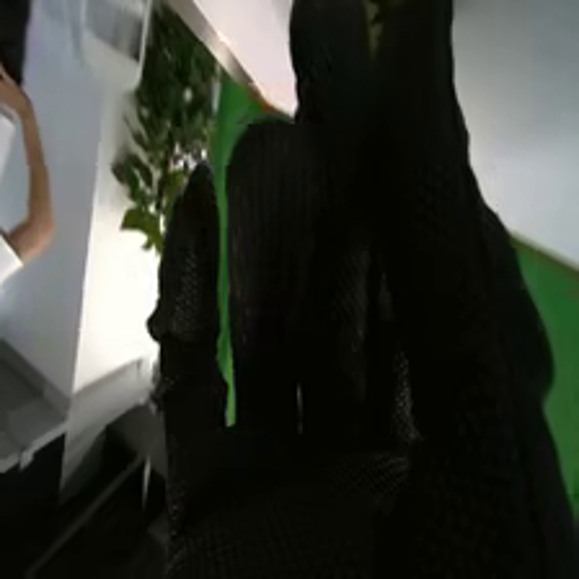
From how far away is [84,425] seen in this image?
2723 millimetres

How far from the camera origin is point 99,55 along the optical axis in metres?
2.157

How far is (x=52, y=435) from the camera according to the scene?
2.464 meters

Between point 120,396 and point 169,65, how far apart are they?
1986 mm

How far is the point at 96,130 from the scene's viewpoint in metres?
2.284

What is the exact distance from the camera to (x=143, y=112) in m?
2.498

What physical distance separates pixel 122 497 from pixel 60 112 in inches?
75.40

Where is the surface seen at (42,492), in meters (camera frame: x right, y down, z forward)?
(-2.149, 0.995, 2.493)

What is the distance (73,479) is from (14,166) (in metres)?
1.644

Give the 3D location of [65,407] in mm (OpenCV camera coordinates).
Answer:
(-1993, 594, 2547)

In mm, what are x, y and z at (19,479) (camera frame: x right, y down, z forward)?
(-2157, 855, 2294)

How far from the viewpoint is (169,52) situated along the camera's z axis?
7.932 feet

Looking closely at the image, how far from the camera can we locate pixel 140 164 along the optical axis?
8.294ft

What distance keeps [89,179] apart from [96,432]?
57.11 inches

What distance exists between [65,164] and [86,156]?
0.643 ft

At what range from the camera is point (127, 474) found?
263.0cm

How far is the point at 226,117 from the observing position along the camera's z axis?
1.237 m

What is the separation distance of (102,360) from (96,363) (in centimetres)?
5.0
